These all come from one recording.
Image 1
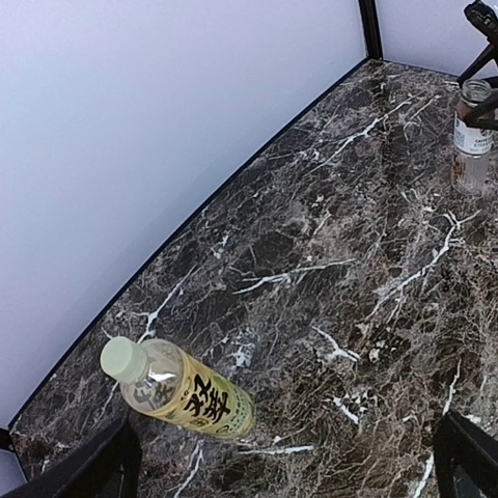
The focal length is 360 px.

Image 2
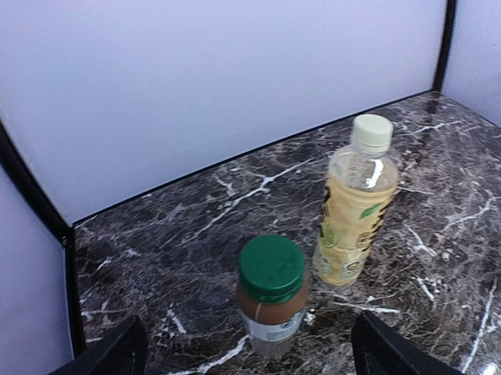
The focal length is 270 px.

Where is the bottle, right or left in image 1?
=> Left
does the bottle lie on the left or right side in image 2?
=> Right
